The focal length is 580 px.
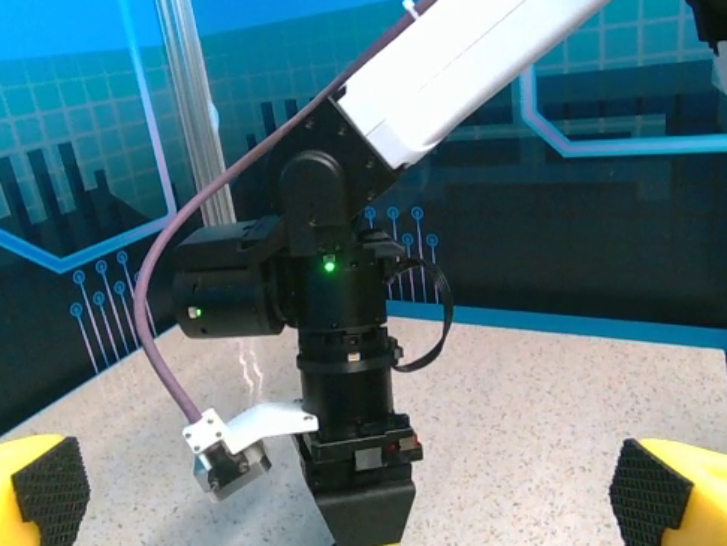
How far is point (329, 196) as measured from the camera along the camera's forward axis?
0.298 m

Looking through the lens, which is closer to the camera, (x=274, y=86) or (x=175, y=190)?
(x=274, y=86)

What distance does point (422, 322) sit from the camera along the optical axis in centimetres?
78.1

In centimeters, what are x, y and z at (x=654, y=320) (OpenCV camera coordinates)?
(35.2, 5.8, 71.8)

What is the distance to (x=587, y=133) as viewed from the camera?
2.206 ft

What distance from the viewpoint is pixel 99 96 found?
76.3 cm

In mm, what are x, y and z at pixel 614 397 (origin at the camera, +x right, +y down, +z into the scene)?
(243, 120, 577)

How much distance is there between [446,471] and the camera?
0.507m

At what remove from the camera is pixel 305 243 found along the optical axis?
1.020ft

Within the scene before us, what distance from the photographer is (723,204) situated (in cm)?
63.8

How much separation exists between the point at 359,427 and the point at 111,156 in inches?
24.45

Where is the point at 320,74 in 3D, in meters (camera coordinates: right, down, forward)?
(-0.059, -0.275, 0.793)

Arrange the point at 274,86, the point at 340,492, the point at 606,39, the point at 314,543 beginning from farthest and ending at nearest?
the point at 274,86, the point at 606,39, the point at 314,543, the point at 340,492

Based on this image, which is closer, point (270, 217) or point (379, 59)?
point (379, 59)

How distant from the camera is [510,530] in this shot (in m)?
0.441

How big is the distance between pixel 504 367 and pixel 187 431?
0.412 metres

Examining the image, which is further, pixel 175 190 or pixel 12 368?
pixel 175 190

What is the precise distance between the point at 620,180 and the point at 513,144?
0.420 feet

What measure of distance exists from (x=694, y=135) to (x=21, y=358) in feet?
2.660

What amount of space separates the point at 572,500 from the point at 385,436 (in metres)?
0.219

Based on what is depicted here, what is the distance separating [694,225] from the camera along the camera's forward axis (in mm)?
658

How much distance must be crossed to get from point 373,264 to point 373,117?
0.084 meters

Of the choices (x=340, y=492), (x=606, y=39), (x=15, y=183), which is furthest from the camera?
(x=15, y=183)
